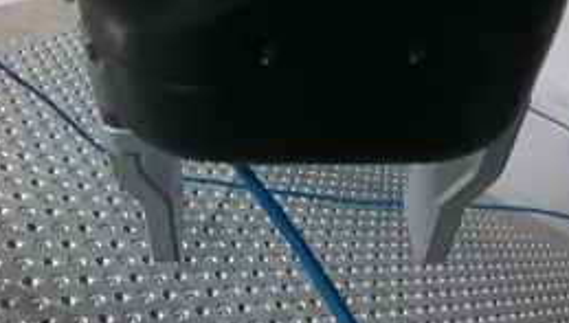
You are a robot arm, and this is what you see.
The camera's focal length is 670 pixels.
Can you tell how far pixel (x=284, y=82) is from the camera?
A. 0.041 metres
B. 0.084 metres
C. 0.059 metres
B
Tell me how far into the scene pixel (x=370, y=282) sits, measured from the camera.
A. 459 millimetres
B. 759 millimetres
A
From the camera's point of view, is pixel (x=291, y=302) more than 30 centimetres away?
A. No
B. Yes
B
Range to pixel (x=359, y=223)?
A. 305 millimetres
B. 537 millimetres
B
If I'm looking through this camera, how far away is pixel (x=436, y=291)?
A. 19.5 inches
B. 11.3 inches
A
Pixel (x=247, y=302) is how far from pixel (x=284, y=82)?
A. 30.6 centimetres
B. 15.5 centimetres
A
